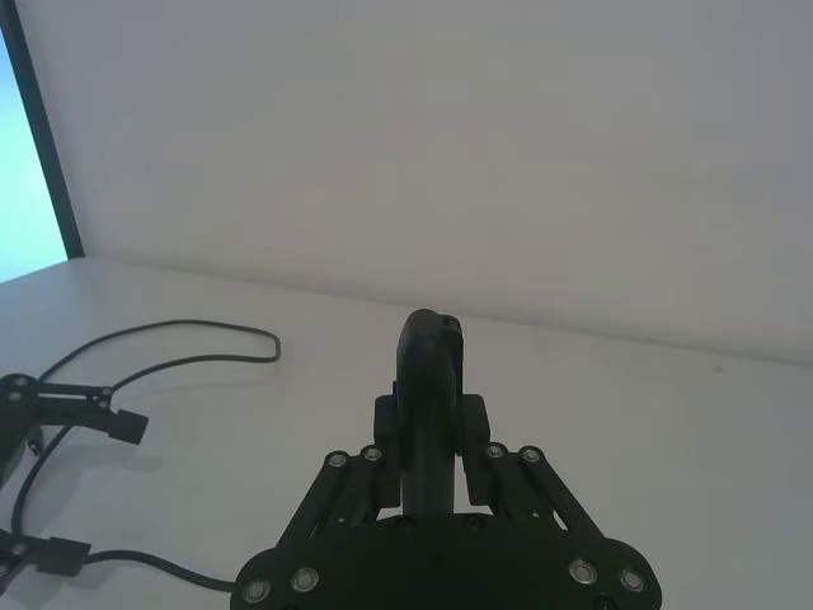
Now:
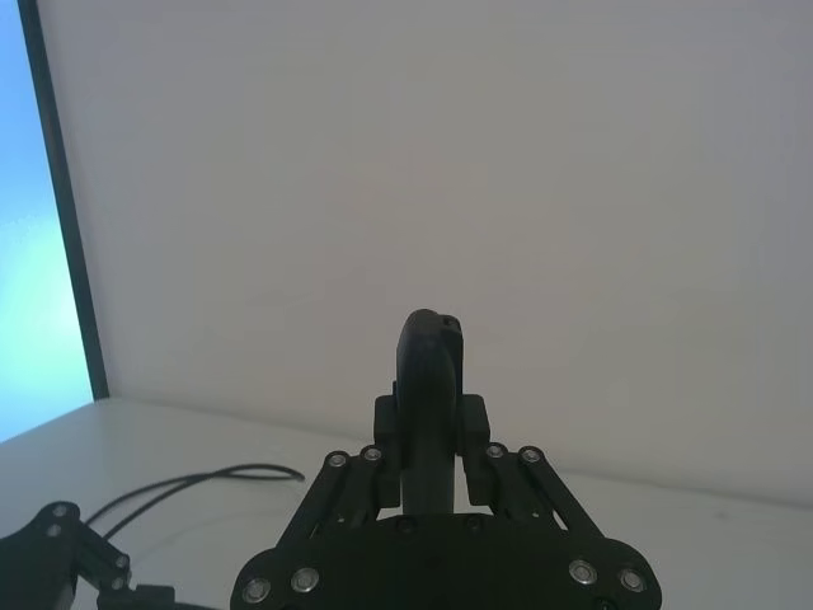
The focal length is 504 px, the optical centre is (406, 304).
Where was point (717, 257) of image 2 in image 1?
[752, 88]
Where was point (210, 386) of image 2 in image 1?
[190, 244]
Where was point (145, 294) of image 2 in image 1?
[114, 140]
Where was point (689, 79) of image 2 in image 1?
out of view
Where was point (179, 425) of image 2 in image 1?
[159, 281]
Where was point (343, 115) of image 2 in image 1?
out of view
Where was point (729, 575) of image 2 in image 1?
[720, 416]
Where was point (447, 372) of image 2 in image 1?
on the gripper
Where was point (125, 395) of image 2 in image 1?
[100, 254]
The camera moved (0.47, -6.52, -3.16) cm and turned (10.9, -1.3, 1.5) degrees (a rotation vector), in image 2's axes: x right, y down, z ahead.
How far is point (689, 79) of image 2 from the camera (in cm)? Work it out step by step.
Match in image 1: out of view, so can't triangulate
Depth by eye: about 44.7 cm
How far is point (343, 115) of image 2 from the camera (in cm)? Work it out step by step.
Match in image 1: out of view, so can't triangulate
Depth by eye: about 56.8 cm
